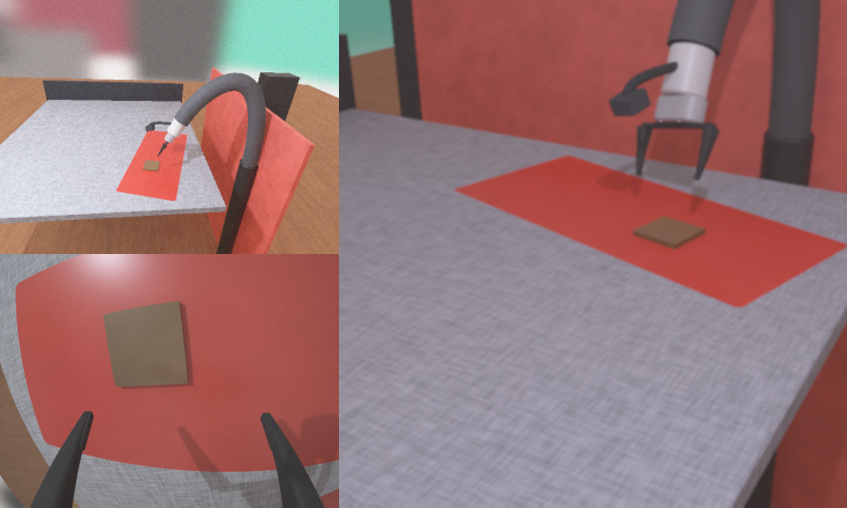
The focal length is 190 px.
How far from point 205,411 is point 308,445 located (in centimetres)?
13.2

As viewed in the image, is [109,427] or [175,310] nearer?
[175,310]

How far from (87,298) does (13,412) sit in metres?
2.19

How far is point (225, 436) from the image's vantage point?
6.99 inches

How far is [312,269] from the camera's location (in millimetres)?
113

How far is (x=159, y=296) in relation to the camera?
0.491 feet

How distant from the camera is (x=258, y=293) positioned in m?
0.13

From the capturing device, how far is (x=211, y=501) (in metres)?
0.21

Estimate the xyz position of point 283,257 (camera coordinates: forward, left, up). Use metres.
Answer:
(0.117, -0.100, 0.106)

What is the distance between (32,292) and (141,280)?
0.15 meters

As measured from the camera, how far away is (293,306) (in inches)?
5.07

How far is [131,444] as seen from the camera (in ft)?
0.67

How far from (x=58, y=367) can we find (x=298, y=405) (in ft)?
0.86

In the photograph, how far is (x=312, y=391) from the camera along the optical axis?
14.6cm

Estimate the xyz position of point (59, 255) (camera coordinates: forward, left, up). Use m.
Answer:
(0.151, 0.122, 0.140)

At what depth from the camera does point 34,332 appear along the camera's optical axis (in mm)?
186

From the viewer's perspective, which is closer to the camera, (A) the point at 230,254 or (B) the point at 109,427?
(A) the point at 230,254

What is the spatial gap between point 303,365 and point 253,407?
63 mm

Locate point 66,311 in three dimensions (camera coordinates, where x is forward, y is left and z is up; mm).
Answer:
(169, 109, 74)

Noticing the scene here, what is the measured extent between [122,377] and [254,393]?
12.2 centimetres
